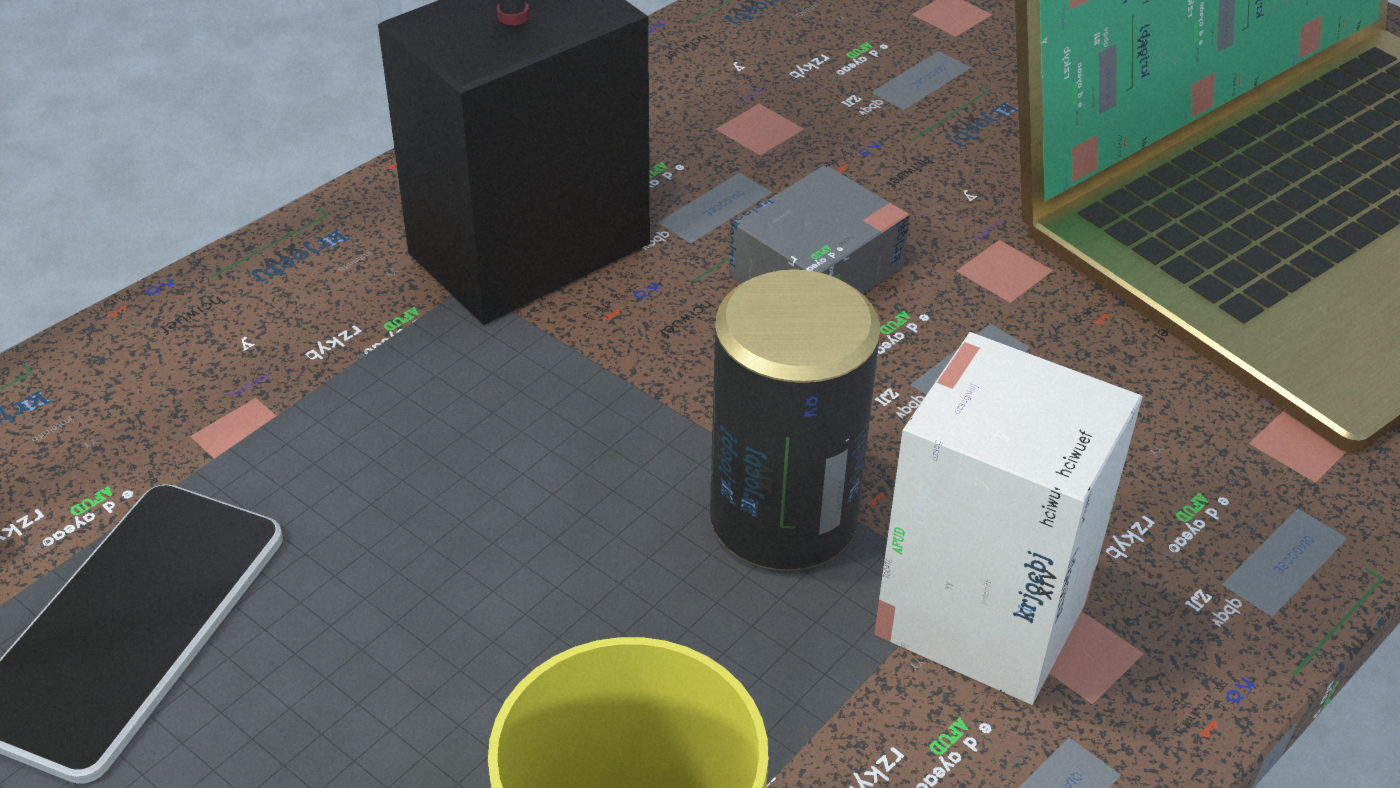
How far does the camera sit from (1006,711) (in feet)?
2.287

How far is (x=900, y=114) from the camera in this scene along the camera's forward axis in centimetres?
99.6

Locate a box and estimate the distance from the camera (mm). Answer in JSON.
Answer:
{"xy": [1001, 513], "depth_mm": 638}

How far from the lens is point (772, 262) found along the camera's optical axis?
0.856m

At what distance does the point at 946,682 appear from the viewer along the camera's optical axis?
0.707m

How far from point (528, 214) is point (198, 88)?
1365 millimetres

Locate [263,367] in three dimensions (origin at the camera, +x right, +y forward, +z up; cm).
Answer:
(-21.3, 83.6, 1.3)

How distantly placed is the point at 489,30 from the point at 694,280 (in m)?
0.172

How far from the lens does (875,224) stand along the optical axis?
86.5cm

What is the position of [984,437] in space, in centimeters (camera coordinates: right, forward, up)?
(10.5, 63.4, -1.6)

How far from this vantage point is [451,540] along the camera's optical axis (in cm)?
75.8

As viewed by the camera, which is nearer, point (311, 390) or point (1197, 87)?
point (311, 390)

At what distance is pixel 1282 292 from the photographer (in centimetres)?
86.7

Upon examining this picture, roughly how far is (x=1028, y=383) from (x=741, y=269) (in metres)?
0.254

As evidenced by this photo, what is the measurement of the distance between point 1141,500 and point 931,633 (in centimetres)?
14.1

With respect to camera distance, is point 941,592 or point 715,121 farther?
point 715,121

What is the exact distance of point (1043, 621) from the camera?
0.663 m
